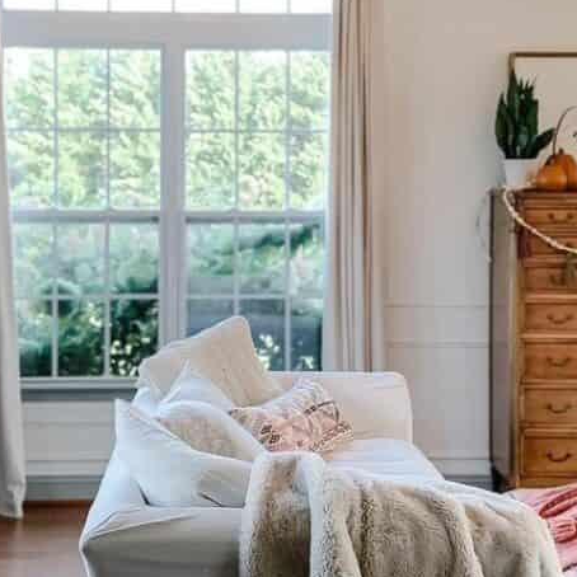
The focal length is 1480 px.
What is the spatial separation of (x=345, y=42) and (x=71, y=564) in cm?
249

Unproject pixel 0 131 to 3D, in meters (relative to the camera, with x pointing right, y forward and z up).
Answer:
(-1.20, 6.18, 0.66)

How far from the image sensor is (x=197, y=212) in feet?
21.5

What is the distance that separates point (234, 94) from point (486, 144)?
3.68 feet

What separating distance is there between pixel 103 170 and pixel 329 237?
105 cm

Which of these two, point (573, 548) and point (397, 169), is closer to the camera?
point (573, 548)

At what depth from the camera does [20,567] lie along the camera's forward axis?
5.37m

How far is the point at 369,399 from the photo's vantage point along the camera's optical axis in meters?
5.25

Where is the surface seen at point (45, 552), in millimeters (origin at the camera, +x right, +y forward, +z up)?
(-922, 5590, -999)

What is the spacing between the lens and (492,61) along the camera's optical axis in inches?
256

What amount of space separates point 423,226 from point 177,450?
3339 millimetres

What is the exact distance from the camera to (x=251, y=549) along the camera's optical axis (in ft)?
9.75

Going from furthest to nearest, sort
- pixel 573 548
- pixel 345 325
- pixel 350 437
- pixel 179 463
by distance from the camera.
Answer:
pixel 345 325 > pixel 350 437 > pixel 573 548 > pixel 179 463

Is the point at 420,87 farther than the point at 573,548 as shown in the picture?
Yes

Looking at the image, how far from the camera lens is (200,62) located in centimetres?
651

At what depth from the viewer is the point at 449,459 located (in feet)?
21.4

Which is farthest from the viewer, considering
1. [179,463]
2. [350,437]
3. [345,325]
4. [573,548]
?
[345,325]

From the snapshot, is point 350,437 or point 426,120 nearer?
point 350,437

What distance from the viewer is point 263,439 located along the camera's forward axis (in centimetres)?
459

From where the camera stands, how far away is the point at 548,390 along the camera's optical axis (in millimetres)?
5935

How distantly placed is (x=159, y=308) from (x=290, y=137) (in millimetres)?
950

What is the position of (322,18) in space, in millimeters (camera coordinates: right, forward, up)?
(147, 6509, 1183)

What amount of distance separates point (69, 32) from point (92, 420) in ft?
5.56
